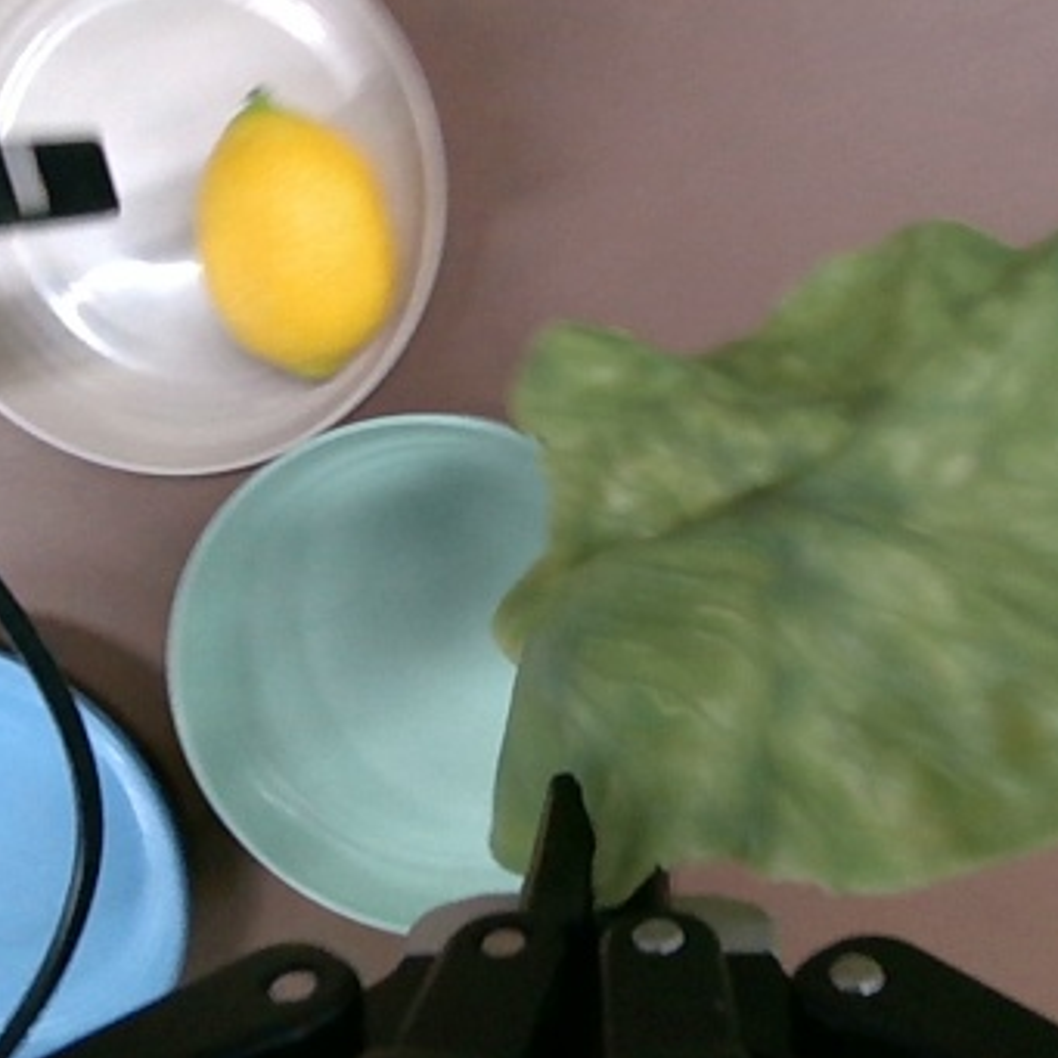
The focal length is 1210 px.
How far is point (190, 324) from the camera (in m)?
0.429
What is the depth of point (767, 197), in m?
0.422
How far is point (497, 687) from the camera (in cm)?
44.3
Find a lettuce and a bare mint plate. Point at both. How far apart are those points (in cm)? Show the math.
Lettuce: pixel (901, 578), depth ≈ 14.8 cm
Bare mint plate: pixel (327, 671), depth ≈ 44.3 cm
Gap in the image plane ≈ 17.9 cm
Depth gap = 44.3 − 14.8 = 29.5 cm
Straight-line distance = √(gap in the image plane² + depth gap²) = √(17.9² + 29.5²) = 34.5 cm
